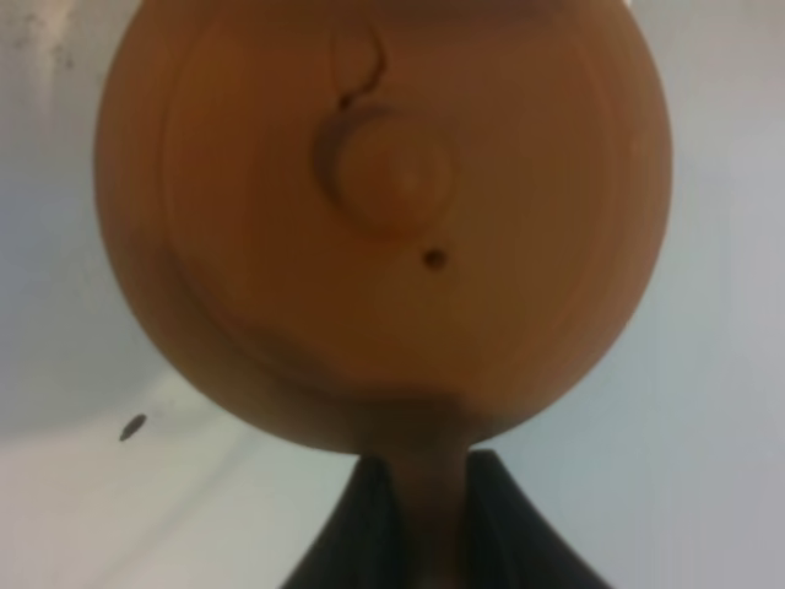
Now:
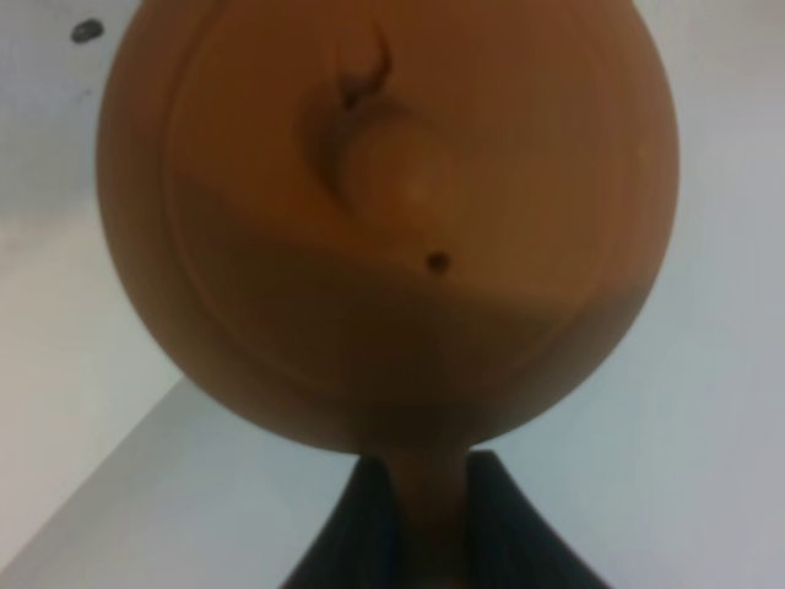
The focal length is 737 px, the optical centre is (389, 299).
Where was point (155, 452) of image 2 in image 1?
hidden
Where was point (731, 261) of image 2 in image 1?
out of view
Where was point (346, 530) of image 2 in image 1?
on the gripper
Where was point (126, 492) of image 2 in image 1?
hidden
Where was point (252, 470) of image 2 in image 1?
hidden
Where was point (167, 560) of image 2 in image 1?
out of view
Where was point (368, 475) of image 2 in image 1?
on the gripper
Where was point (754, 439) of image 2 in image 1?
out of view
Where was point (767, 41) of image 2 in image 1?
out of view
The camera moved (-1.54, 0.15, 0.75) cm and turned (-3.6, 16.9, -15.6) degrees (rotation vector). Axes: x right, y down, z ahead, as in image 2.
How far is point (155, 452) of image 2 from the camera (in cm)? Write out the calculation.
Match in image 1: hidden, so can't triangulate
Depth ≈ 38.4 cm
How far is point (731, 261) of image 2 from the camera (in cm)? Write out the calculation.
Match in image 1: out of view, so can't triangulate
Depth ≈ 33.6 cm
